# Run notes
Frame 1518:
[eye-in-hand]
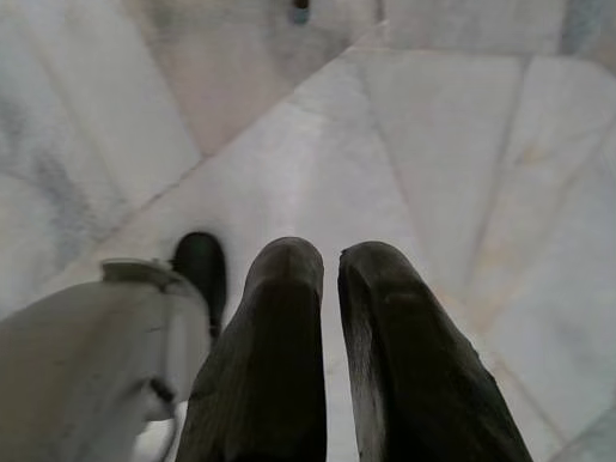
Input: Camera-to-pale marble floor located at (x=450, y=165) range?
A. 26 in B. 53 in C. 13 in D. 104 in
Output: A
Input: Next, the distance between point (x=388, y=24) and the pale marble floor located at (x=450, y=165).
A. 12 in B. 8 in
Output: B
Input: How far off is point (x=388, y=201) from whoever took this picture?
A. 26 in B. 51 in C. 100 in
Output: A
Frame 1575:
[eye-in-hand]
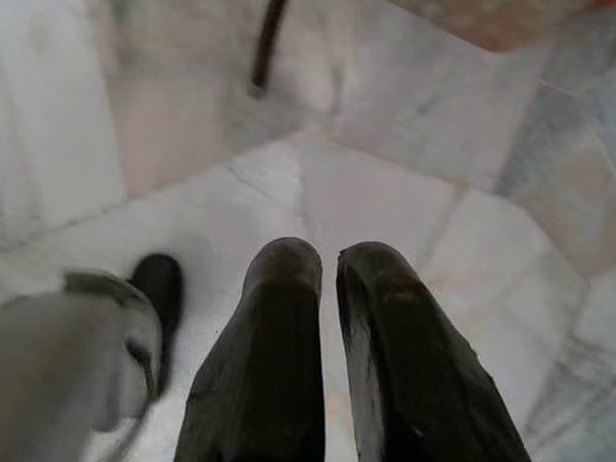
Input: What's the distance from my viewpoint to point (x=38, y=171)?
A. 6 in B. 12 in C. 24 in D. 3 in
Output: C
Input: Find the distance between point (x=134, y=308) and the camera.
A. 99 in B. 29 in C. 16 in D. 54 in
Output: C
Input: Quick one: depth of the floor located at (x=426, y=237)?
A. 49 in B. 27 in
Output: B
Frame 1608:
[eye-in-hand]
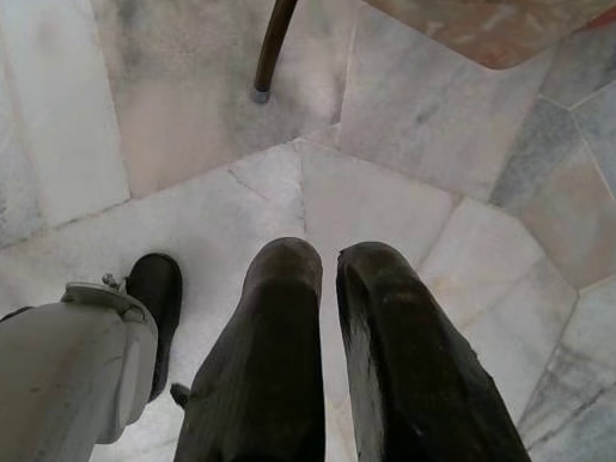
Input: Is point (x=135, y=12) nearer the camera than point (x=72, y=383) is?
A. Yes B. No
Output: B
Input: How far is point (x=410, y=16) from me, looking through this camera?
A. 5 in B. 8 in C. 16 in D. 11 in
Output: C
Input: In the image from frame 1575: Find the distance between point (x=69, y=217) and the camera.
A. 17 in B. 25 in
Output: B
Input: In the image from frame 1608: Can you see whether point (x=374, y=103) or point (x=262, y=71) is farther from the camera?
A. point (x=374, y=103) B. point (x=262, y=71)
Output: A
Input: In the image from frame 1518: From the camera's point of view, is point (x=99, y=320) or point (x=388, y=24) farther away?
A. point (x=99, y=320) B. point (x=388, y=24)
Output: B
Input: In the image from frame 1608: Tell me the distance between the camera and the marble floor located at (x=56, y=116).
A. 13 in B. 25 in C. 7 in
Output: B
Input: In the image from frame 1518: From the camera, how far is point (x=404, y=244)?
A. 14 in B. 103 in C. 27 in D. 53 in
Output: C
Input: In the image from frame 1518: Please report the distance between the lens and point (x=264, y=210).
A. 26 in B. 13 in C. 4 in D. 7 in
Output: A
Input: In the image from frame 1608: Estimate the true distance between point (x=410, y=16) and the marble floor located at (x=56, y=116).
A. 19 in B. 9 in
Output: A
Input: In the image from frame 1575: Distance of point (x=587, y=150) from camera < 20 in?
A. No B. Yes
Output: A
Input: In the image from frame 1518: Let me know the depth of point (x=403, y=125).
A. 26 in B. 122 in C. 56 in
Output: A
